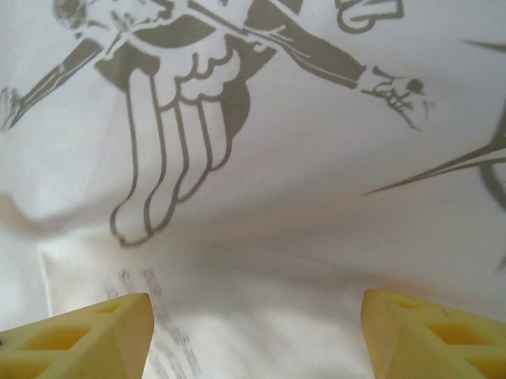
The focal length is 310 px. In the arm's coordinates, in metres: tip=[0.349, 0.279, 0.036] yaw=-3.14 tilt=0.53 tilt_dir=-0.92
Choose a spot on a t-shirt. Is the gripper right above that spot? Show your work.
T-shirt: at (316, 197)
Where the gripper would land: (265, 296)
Error right in the picture ≈ 0.016 m
Error up in the picture ≈ 0.032 m
Picture right, in the arm's axes = (cos(yaw), sin(yaw)) = (cos(-3.14), sin(-3.14)) = (-1.000, -0.002)
Picture up, in the arm's axes = (-sin(yaw), cos(yaw)) = (0.002, -1.000)
Move = error right · picture right + error up · picture up = 0.016 · (-1.000, -0.002) + 0.032 · (0.002, -1.000) = (-0.016, -0.032) m
Target = tip + move = (0.349, 0.279) + (-0.016, -0.032) = (0.333, 0.247) m
Length of the move = √((-0.016)² + (-0.032)²) = 0.036 m
Lined up (within 0.02 m)? 0.036 ≥ 0.02, so no
